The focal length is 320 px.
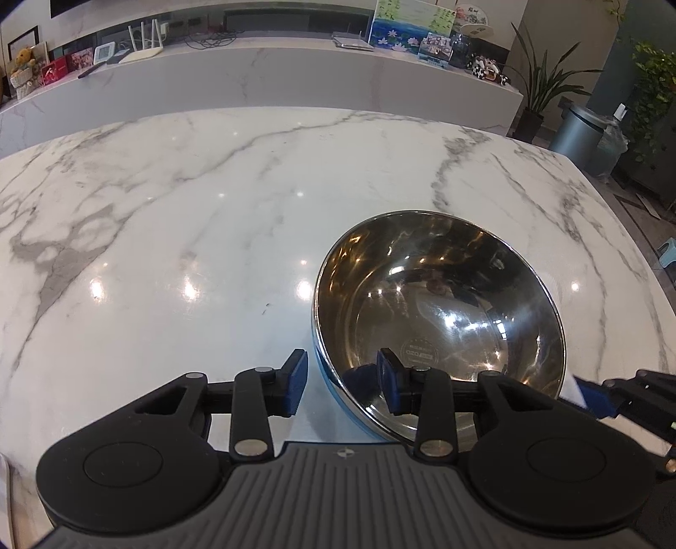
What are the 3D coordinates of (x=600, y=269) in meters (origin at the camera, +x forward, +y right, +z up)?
(0.295, 0.316, 0.015)

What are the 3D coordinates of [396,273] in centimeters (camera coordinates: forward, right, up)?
(17.3, 2.9, 0.4)

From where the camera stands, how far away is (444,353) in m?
0.16

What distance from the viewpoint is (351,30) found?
1198mm

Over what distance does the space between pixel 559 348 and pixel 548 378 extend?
0.053 ft

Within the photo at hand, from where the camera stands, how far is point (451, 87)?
3.863ft

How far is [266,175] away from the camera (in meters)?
0.28

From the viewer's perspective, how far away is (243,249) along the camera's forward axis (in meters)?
0.23

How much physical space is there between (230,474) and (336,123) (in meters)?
0.40

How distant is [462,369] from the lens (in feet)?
0.51

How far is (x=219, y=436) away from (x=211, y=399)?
0.08 metres

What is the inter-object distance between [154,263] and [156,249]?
15mm

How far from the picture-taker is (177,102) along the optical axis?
1.07 meters

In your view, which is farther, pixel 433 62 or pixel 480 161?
pixel 433 62

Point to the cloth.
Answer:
(571,384)

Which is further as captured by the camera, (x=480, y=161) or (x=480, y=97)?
(x=480, y=97)

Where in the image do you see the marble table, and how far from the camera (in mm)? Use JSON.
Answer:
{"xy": [190, 203], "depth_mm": 250}

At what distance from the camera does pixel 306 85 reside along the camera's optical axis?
113.5cm

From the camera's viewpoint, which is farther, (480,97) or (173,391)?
(480,97)

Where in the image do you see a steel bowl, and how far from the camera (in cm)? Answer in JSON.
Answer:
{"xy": [440, 304], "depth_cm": 17.1}
